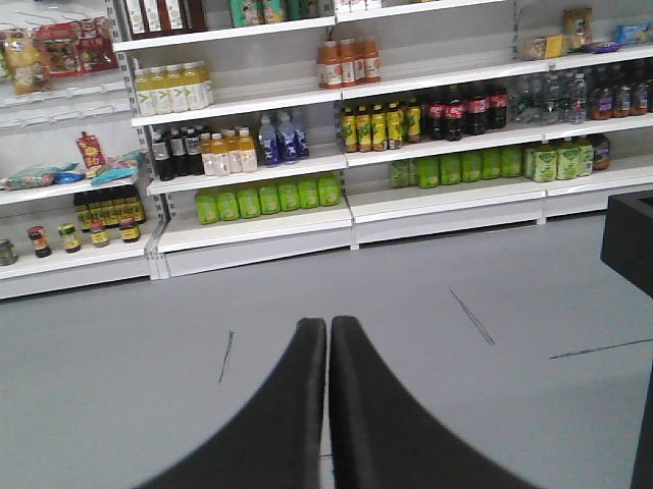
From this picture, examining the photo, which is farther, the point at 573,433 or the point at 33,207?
the point at 33,207

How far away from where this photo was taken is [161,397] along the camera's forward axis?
1533mm

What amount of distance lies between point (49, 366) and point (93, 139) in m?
1.083

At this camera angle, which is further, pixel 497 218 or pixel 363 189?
pixel 363 189

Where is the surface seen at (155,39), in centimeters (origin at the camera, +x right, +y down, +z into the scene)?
(-67.1, -76.0, 201.7)

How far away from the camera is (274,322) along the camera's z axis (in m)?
1.833

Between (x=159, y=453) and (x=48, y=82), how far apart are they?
5.719 feet

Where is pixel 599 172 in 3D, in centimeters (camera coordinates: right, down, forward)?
(128.9, -27.1, 238.7)

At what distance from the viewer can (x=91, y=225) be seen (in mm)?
2324

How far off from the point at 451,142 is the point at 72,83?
1715 mm

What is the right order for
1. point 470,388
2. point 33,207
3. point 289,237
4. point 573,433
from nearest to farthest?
point 573,433 → point 470,388 → point 289,237 → point 33,207

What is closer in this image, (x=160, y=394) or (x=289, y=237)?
(x=160, y=394)

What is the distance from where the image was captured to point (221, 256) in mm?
2253

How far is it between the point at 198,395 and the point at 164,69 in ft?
4.270

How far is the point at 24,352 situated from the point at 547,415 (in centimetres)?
175.5

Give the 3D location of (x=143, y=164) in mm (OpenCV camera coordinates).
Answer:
(-854, -310, 2388)

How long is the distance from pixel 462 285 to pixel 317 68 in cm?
115.2

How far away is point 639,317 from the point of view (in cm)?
162.6

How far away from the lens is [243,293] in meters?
2.051

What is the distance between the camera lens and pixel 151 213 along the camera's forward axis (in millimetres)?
2521

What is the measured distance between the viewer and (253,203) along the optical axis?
7.755 feet

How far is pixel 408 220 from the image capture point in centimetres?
227.7

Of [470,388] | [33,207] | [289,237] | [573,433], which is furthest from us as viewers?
[33,207]
